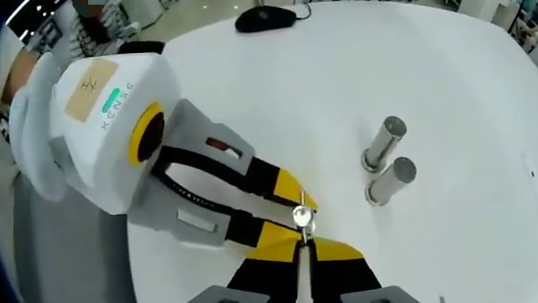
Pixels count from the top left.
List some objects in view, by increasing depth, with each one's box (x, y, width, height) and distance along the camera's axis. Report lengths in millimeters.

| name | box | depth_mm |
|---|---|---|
| silver metal cylinder | [366, 157, 50, 49] | 128 |
| silver metal cylinder | [361, 117, 46, 56] | 145 |
| black computer mouse | [235, 6, 62, 27] | 307 |

